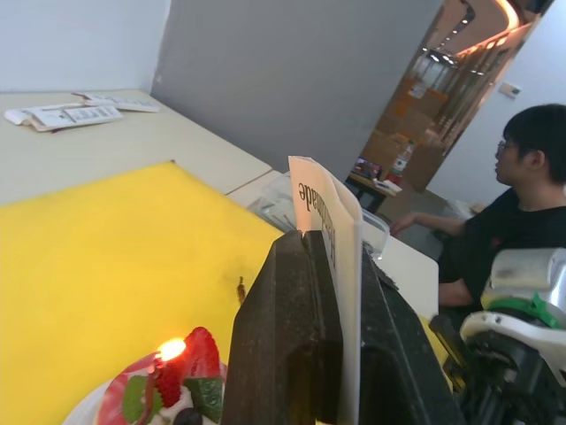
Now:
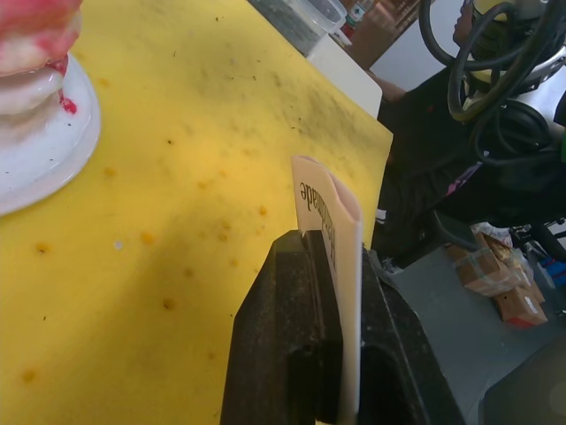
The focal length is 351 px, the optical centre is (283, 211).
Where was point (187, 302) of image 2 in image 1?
out of view
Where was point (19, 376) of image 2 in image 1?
out of view
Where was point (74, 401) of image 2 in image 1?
out of view
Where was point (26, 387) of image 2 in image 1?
out of view
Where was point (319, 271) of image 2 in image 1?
on the gripper
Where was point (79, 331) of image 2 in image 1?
out of view
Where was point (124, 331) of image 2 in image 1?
out of view
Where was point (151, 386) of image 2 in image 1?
out of view
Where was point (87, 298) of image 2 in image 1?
out of view
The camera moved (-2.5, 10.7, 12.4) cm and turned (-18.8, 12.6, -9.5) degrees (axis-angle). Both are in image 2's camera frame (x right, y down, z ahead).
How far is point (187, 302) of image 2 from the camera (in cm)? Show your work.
Match in image 1: out of view, so can't triangulate
Depth ≈ 13.9 cm
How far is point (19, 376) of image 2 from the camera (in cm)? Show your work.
Match in image 1: out of view, so can't triangulate
Depth ≈ 9.6 cm
